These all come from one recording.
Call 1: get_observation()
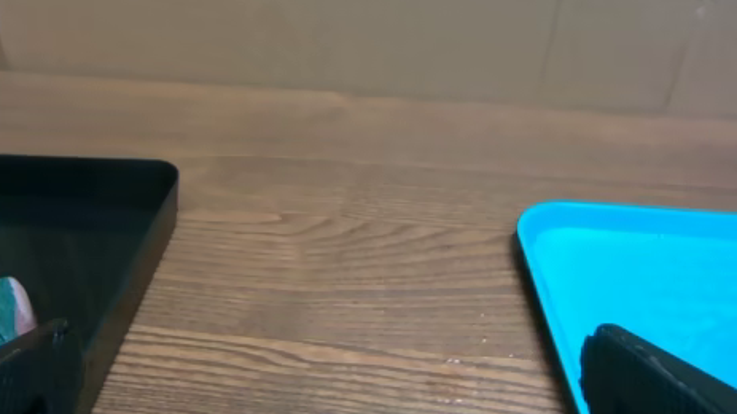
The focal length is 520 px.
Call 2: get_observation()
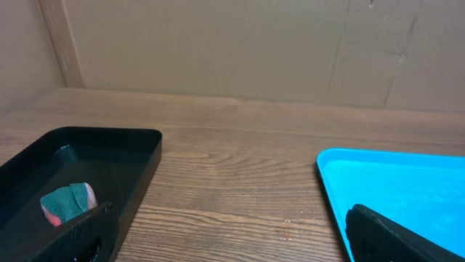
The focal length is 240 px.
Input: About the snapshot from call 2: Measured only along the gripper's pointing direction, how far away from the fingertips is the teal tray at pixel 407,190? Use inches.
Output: 7.7 inches
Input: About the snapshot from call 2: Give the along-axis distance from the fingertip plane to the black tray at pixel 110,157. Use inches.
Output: 10.0 inches
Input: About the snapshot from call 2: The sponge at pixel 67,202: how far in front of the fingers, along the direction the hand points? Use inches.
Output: 5.2 inches
